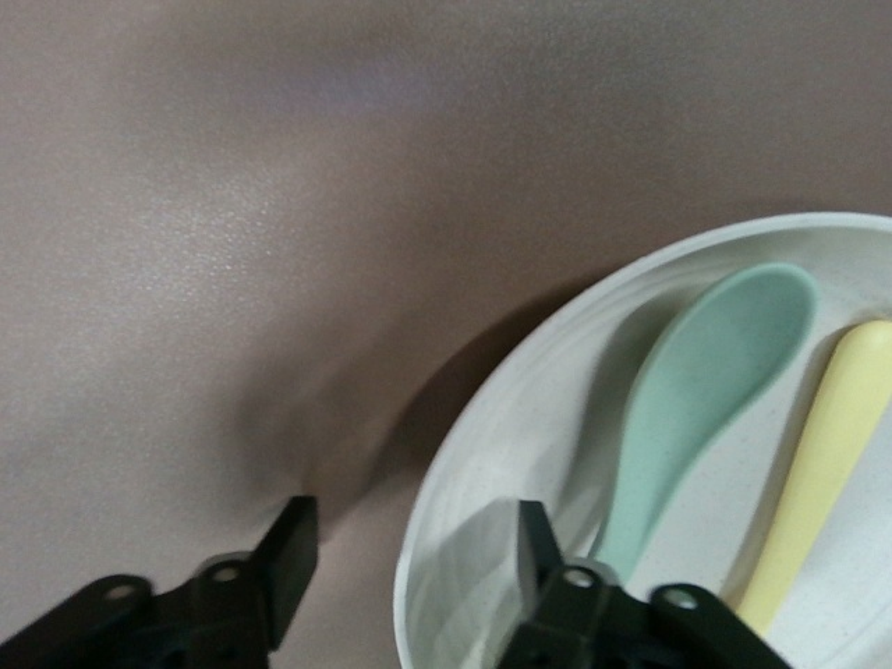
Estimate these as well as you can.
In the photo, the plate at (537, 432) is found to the right of the gripper.
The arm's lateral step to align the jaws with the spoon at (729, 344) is 8.1 cm to the right.
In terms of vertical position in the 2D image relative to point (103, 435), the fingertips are further down.
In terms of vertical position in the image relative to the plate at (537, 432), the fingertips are further down.
